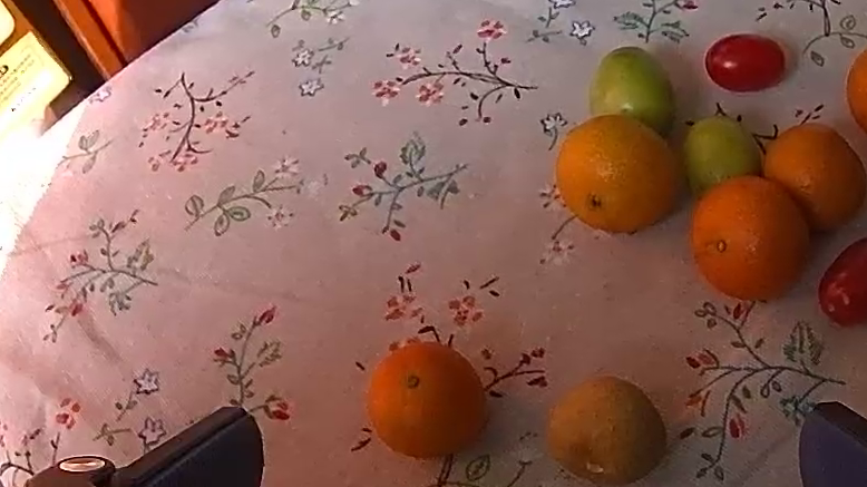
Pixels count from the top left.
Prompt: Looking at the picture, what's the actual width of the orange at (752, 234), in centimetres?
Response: 3.2 centimetres

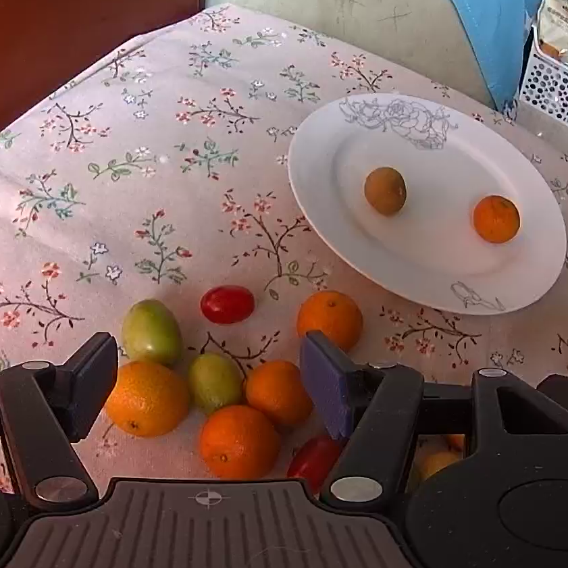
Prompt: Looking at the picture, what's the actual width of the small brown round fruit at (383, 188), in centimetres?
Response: 2.9 centimetres

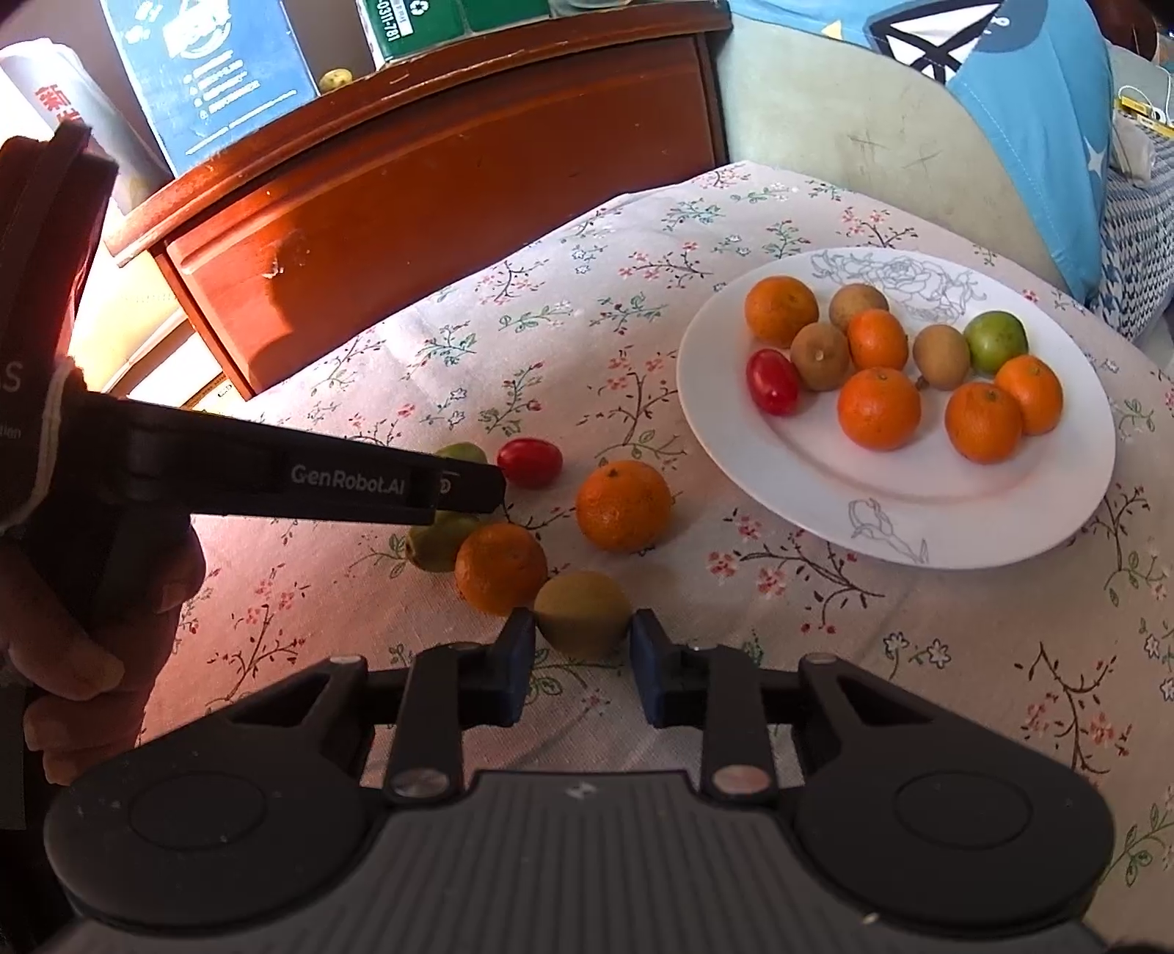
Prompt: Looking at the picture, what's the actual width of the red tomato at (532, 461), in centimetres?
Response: 2.7 centimetres

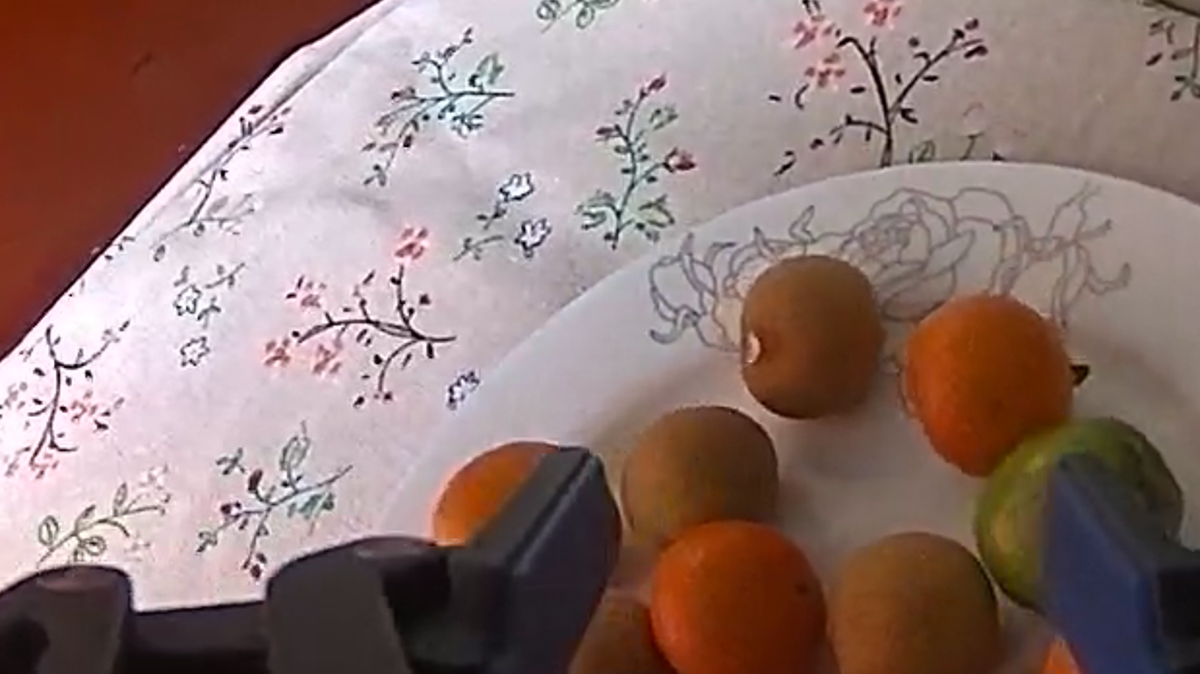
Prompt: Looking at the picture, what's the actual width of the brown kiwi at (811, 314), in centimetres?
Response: 2.6 centimetres

